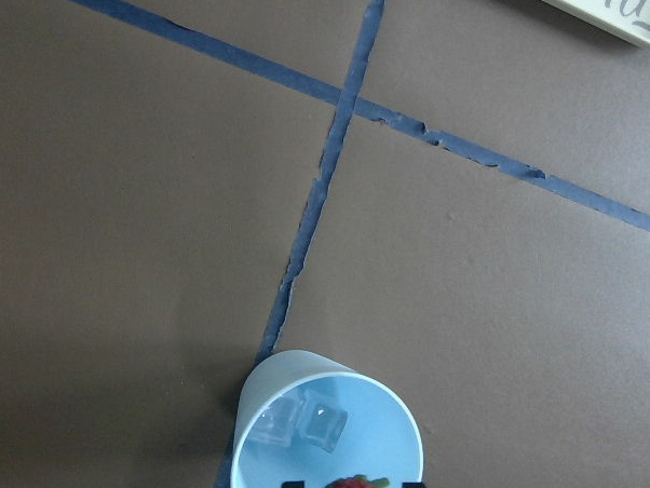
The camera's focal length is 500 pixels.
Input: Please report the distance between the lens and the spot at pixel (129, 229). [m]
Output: The depth is 0.254 m.
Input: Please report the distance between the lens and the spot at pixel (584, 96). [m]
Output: The depth is 0.316 m.
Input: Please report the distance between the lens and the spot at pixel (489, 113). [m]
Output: The depth is 0.300 m.
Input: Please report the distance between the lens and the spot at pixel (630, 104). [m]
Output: The depth is 0.324 m.
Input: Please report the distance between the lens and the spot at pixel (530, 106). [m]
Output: The depth is 0.307 m.
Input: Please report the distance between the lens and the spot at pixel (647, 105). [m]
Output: The depth is 0.328 m.
